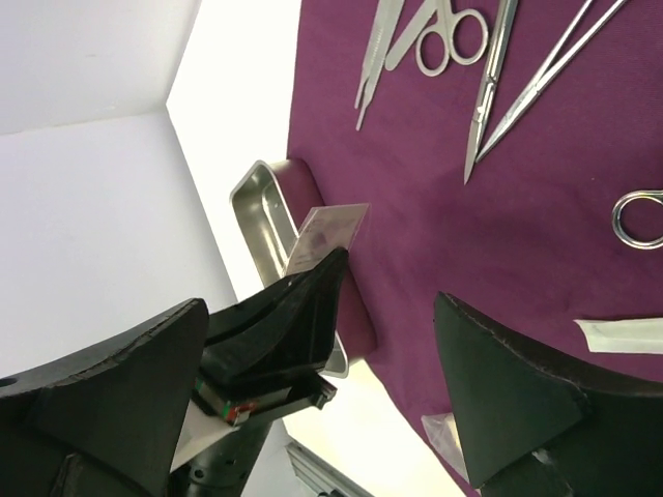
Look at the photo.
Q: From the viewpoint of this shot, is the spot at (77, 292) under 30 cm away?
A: Nope.
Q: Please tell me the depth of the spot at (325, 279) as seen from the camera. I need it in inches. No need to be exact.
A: 11
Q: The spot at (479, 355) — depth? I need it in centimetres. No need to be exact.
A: 10
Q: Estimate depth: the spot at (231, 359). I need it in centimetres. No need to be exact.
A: 22
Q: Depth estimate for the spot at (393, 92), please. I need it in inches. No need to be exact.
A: 11
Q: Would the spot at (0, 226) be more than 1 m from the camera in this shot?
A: Nope.
